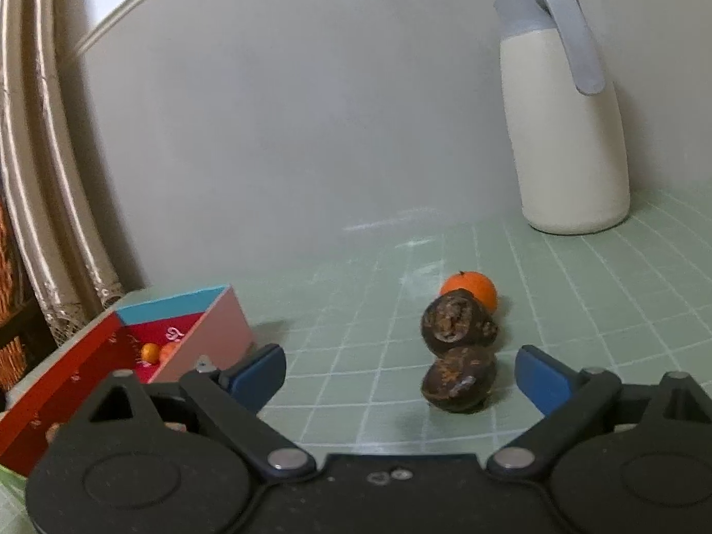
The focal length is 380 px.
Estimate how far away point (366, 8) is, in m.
0.417
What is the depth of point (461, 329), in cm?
22.2
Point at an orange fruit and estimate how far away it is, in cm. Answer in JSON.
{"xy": [470, 281], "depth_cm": 25.5}
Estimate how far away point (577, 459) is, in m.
0.053
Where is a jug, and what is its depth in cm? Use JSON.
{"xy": [559, 95], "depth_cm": 30.5}
